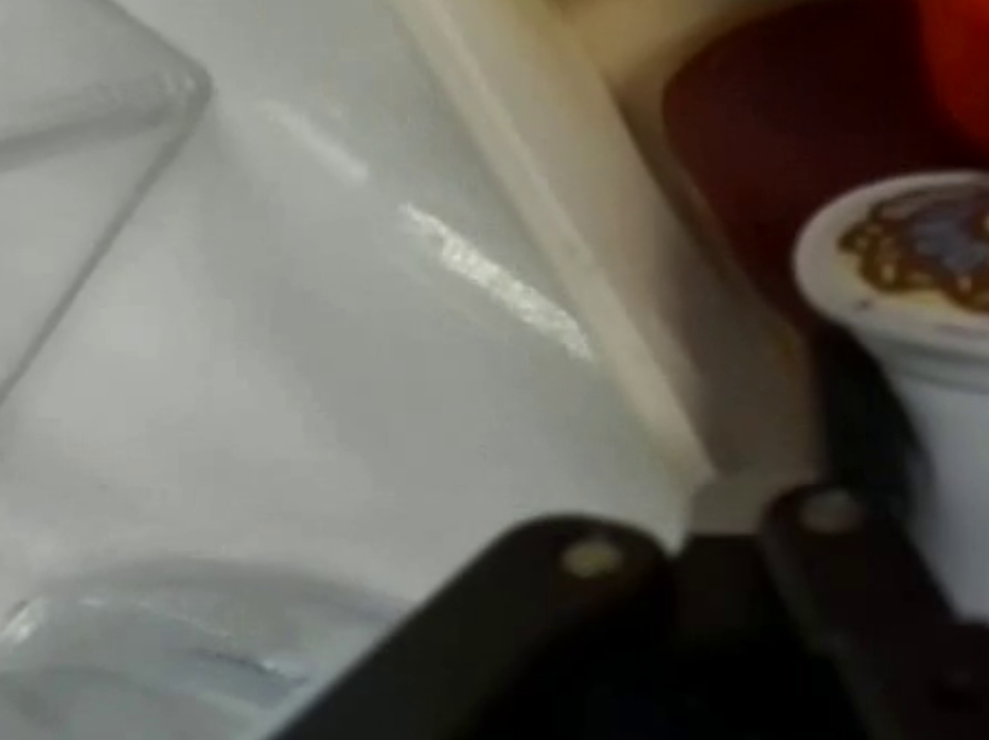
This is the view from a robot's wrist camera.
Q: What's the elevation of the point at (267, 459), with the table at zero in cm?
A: Roughly 0.0 centimeters.
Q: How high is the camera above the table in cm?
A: Roughly 21.0 centimeters.
